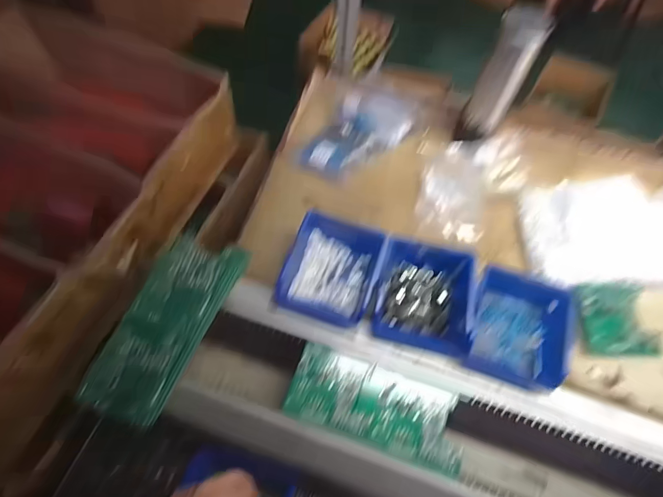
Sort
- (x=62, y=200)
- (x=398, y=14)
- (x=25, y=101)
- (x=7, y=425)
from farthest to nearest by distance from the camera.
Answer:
(x=398, y=14), (x=62, y=200), (x=25, y=101), (x=7, y=425)

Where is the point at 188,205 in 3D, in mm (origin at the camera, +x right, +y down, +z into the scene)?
(-235, -70, 650)

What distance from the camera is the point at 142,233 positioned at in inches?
21.42

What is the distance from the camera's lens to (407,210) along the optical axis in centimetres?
67.3

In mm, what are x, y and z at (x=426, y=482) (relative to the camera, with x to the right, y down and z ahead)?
(98, 240, 405)

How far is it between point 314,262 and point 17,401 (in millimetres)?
385

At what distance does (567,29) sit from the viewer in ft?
7.185

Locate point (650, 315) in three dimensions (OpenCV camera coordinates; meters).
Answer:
(0.448, 0.094, 0.552)

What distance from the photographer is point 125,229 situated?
19.75 inches

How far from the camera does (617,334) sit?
1.751ft

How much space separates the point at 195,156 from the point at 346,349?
369 mm

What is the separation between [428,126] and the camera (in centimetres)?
70.6

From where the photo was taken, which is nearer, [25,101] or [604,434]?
[604,434]

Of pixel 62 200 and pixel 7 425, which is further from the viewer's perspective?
pixel 62 200

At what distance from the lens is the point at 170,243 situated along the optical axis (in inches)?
25.30

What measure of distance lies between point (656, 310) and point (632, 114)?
227.9 centimetres

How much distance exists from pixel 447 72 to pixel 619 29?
3.339 feet

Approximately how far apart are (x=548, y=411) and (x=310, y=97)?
0.594m

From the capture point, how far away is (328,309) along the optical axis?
0.545m

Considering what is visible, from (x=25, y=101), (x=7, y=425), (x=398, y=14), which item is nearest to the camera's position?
(x=7, y=425)

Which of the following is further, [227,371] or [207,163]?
[207,163]

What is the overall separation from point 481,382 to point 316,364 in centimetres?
21.1

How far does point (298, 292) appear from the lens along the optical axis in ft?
1.787
